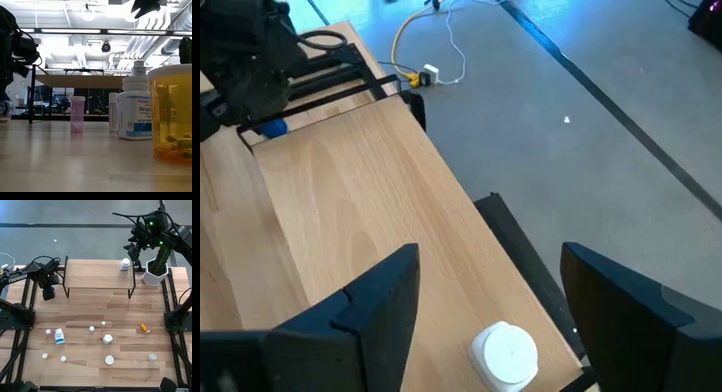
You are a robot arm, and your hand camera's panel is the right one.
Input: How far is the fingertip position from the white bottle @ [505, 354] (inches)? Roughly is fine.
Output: 7 inches
